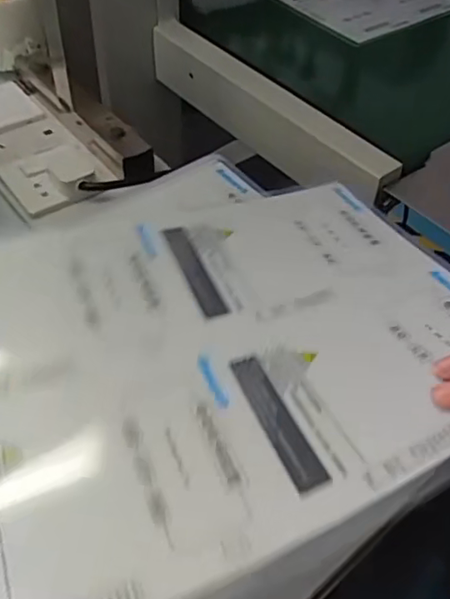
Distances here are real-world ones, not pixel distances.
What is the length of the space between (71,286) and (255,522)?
0.200 metres

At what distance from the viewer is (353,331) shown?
387 mm

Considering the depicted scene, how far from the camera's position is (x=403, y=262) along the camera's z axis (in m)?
0.433

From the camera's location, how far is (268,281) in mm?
423

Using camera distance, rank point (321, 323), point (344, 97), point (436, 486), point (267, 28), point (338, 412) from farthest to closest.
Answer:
point (267, 28), point (344, 97), point (321, 323), point (338, 412), point (436, 486)

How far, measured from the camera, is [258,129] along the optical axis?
0.710 meters

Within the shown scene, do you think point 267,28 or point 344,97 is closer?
point 344,97

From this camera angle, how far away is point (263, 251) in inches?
17.67

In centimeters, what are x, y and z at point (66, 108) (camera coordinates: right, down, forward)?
(-18.3, -22.1, 67.3)

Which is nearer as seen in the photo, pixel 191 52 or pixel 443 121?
pixel 191 52

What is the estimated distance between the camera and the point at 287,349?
38.1cm

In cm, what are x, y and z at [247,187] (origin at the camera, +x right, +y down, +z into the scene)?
(2.0, -9.9, 51.2)

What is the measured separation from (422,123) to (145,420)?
906mm

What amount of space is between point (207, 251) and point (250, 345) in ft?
0.320

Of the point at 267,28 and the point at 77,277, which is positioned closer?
the point at 77,277

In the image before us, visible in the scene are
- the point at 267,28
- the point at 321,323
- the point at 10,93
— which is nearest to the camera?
the point at 321,323

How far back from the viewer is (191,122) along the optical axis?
1062 millimetres

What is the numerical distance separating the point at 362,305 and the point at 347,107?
0.742 meters

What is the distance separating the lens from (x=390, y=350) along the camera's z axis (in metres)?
0.374

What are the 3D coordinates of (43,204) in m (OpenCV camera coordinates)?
(-0.179, -0.095, 0.588)

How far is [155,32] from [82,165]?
28.9 cm

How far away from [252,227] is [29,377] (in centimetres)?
20.8

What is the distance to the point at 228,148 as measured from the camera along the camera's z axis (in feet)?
2.582
